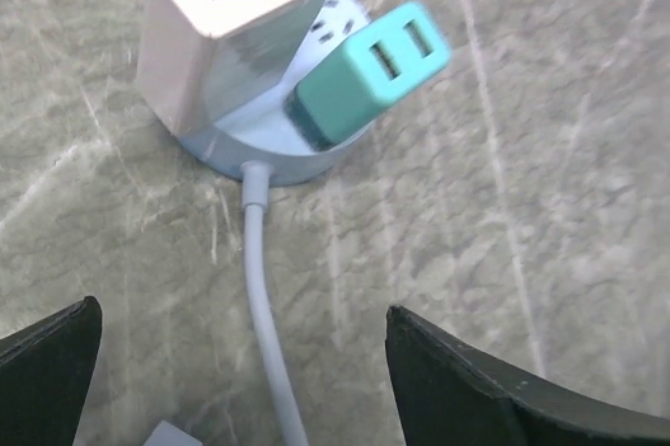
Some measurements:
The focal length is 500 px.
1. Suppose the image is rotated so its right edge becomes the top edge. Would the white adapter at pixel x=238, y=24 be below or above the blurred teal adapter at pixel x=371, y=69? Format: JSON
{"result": "below"}
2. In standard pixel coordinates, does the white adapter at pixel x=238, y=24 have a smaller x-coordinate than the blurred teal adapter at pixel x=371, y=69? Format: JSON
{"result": "yes"}
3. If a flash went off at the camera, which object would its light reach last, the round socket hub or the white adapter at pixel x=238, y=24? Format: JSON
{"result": "the round socket hub"}
